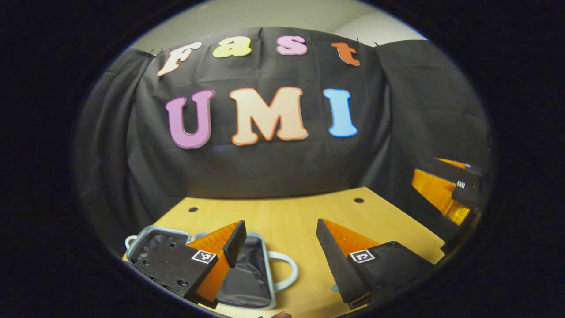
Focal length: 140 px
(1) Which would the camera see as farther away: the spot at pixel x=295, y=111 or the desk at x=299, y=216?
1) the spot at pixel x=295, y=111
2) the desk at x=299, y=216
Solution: 1
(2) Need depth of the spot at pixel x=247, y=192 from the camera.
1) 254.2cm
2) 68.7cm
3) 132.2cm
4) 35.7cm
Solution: 2
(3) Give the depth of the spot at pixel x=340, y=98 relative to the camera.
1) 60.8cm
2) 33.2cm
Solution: 1
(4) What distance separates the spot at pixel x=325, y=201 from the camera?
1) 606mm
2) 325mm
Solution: 1
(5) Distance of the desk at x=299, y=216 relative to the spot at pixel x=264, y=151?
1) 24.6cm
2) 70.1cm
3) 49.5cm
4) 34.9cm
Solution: 4
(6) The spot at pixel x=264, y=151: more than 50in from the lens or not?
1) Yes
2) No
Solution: 2
